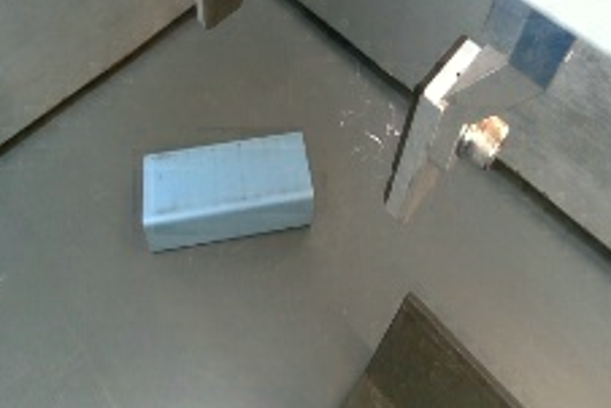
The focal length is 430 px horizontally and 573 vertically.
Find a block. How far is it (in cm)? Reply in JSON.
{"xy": [198, 195], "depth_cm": 24.9}
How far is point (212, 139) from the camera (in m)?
0.30
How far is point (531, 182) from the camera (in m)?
0.27
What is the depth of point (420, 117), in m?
0.11
